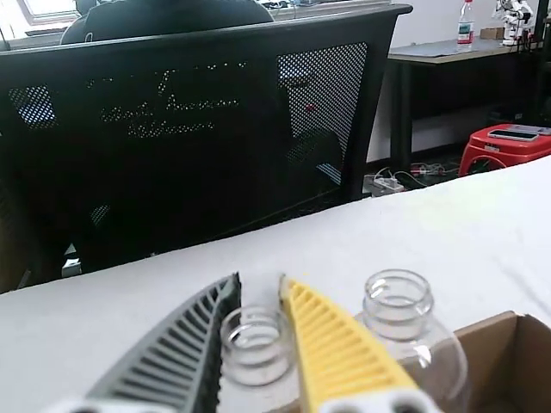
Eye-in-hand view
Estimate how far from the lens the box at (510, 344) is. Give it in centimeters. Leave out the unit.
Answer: 15.9
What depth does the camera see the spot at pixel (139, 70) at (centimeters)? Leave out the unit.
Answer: 37.6
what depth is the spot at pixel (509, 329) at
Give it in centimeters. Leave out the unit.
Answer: 15.5
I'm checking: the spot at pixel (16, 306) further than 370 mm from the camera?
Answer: No.
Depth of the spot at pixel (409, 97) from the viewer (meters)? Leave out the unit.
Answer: 1.855
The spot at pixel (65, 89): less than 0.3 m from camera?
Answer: No.
